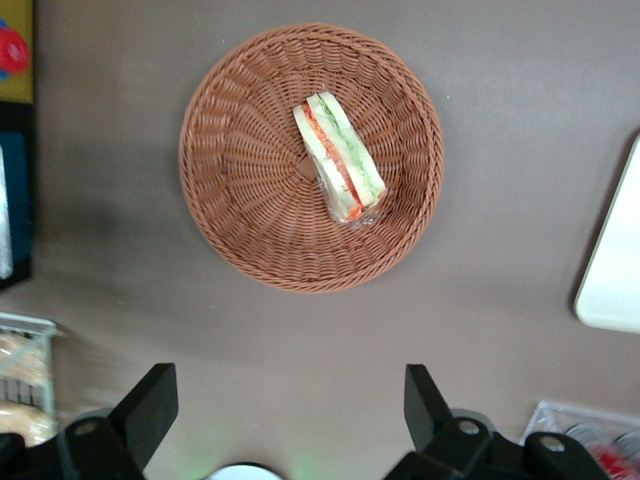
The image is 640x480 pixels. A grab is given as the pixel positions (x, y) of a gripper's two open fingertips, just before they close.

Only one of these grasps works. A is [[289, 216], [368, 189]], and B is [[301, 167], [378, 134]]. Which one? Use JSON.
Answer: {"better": "B", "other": "finger_hits_object"}

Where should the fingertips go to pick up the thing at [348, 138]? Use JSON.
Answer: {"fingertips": [[307, 167], [370, 134]]}

